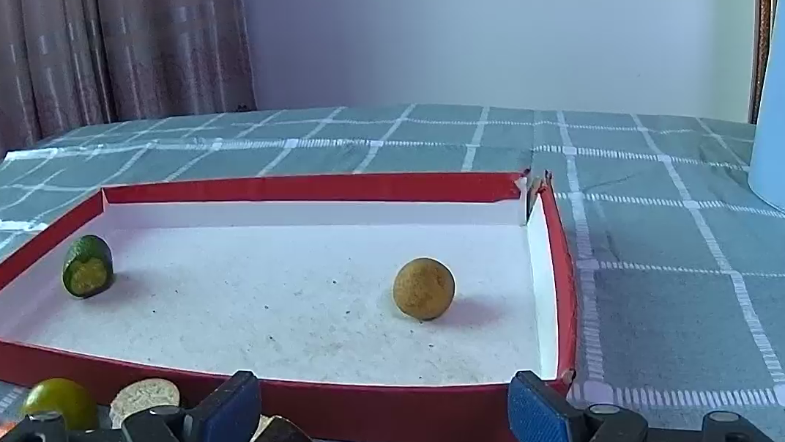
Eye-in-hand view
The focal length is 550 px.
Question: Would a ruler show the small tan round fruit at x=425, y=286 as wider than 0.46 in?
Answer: Yes

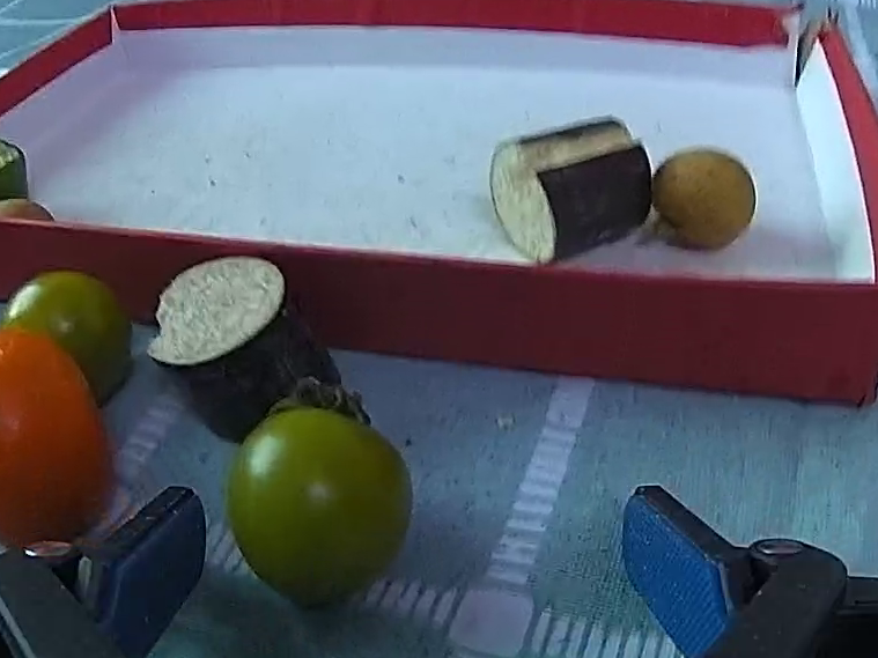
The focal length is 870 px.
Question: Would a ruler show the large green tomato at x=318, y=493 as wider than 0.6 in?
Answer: Yes

